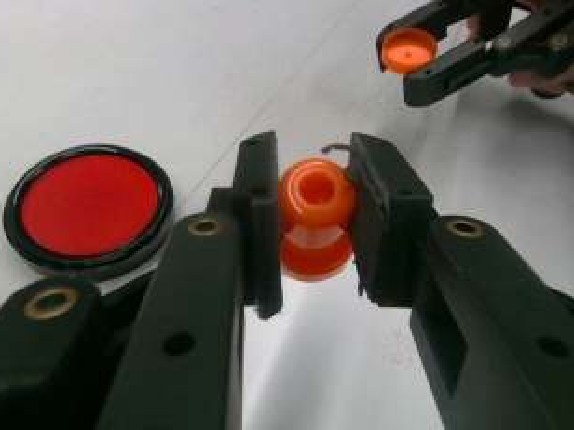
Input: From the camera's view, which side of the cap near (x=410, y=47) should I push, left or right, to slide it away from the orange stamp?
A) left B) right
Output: A
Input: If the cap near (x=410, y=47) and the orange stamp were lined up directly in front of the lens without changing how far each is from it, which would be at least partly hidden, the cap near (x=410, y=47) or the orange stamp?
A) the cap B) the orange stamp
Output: A
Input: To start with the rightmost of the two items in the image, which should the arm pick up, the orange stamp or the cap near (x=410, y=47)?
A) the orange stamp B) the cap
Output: B
